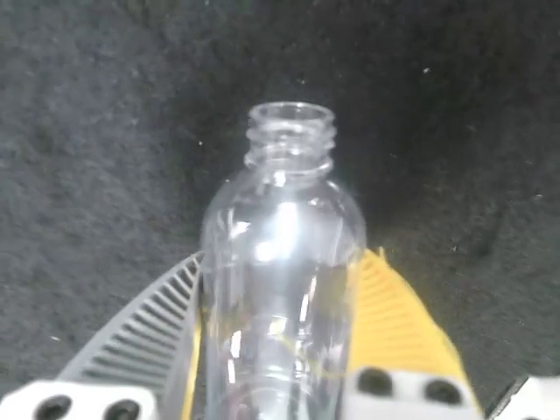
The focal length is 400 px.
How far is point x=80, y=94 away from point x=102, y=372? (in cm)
7.0

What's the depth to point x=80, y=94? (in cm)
10.7

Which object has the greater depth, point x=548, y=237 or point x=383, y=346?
point x=548, y=237

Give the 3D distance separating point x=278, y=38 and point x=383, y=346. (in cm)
7.9

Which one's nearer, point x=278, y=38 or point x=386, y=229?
point x=278, y=38

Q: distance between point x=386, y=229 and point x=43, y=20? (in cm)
11.3

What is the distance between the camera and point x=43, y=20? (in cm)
9.8

